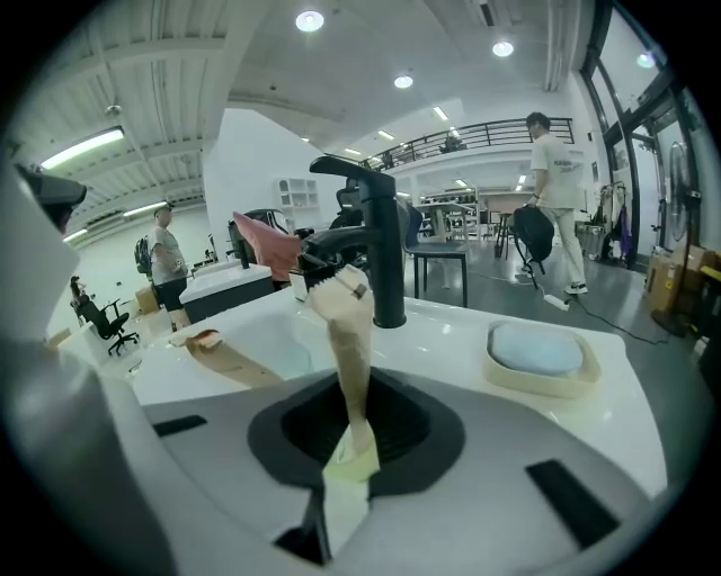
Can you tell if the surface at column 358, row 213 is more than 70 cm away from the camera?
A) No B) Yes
B
